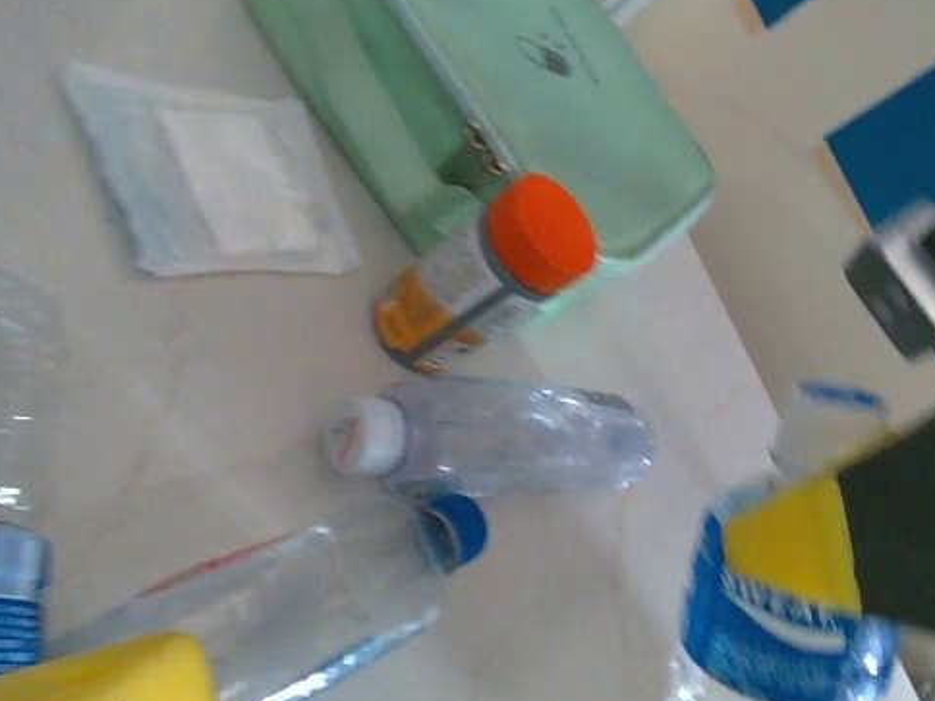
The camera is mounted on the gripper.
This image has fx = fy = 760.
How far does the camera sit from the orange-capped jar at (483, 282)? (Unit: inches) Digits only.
13.0
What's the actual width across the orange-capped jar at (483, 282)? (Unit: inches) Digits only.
1.9
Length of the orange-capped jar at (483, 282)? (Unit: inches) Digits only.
4.6
